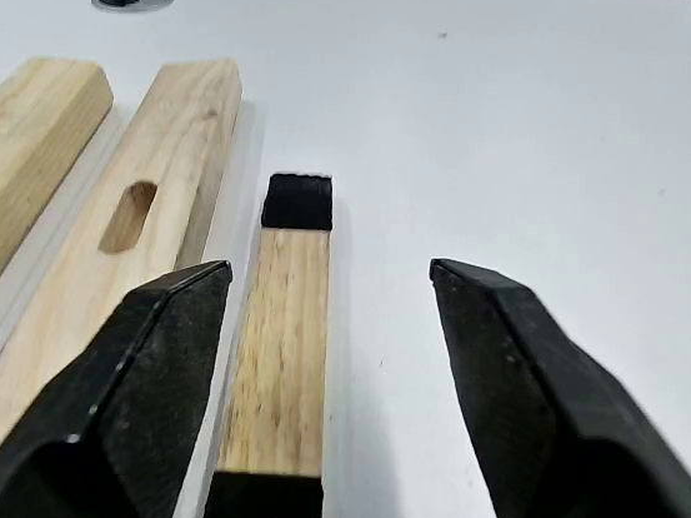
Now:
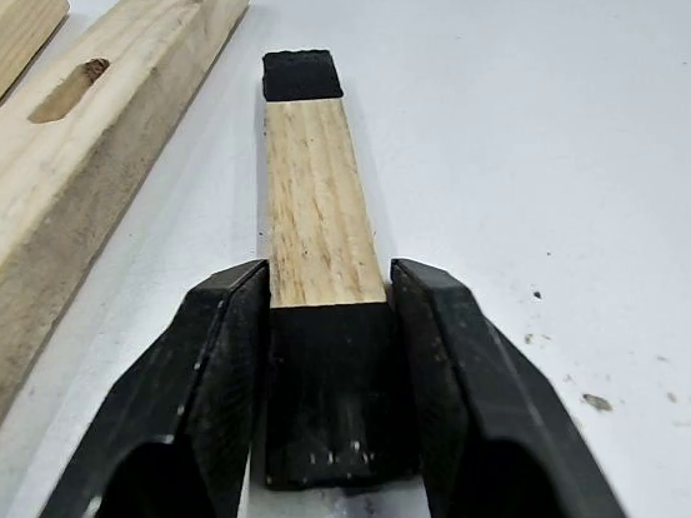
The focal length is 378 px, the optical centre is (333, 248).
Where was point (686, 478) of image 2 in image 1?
out of view
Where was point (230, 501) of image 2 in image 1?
on the gripper
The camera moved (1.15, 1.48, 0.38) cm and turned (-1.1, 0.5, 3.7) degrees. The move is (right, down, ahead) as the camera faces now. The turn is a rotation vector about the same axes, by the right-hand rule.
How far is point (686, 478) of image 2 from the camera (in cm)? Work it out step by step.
Same point in image 1: out of view, so can't triangulate
Depth by eye ≈ 7.8 cm
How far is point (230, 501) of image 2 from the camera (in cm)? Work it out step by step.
Same point in image 1: it moves with the camera, so can't triangulate
Depth by eye ≈ 6.6 cm
